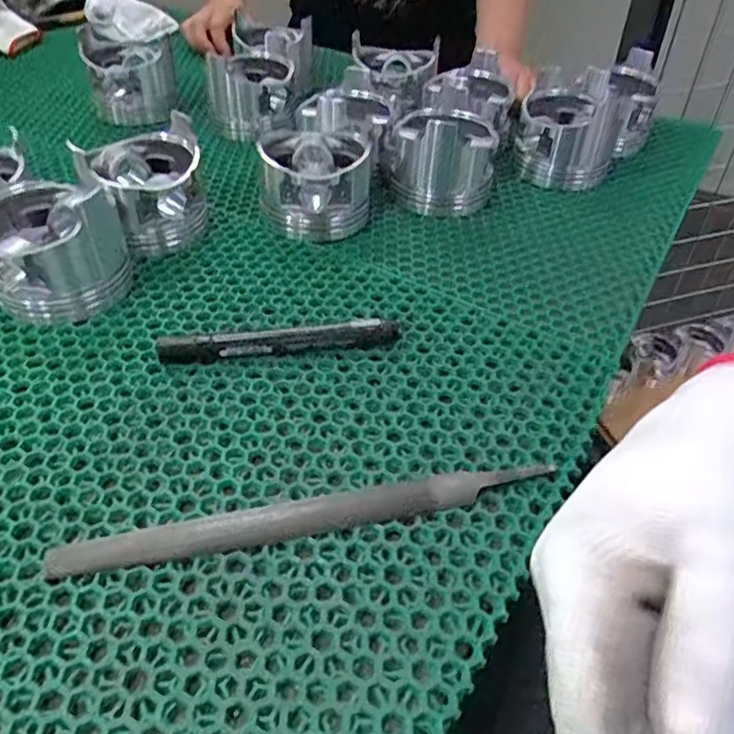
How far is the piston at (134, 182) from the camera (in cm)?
47.6
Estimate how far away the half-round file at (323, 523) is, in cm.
30.8
